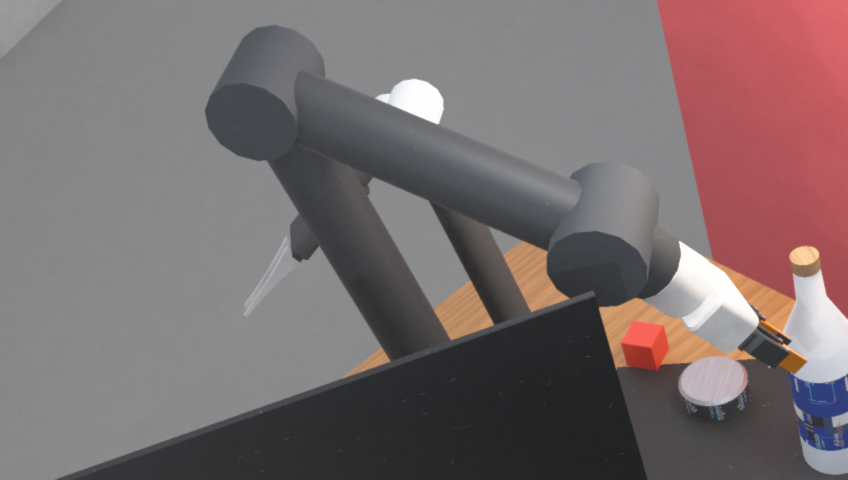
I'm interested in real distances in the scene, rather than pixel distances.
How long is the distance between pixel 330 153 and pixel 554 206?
0.752 feet

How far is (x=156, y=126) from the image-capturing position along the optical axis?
4.661 m

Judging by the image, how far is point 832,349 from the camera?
1.582 meters

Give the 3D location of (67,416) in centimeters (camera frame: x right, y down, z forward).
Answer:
(-88.3, 43.7, 366.4)

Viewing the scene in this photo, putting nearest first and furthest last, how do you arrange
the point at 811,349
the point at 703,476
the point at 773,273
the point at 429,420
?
the point at 429,420 < the point at 811,349 < the point at 703,476 < the point at 773,273

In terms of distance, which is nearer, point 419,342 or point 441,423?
point 441,423

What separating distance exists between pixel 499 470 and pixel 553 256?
20.7 cm

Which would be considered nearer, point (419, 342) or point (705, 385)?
point (419, 342)

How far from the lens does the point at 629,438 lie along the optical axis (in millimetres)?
1383

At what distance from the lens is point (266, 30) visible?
147.5 cm

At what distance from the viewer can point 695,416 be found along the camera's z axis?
5.962 feet

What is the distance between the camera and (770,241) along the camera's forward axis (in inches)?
92.14

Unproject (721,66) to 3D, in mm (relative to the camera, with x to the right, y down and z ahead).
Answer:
(437, -255, 2174)

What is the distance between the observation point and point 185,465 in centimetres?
130.1

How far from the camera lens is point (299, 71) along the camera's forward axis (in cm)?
144.8

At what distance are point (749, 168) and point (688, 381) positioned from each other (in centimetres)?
55.4

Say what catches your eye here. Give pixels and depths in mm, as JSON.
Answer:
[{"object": "can", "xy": [714, 388], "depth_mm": 1805}, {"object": "cube", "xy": [645, 345], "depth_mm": 1886}]

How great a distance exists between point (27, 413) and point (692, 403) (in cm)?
234.0
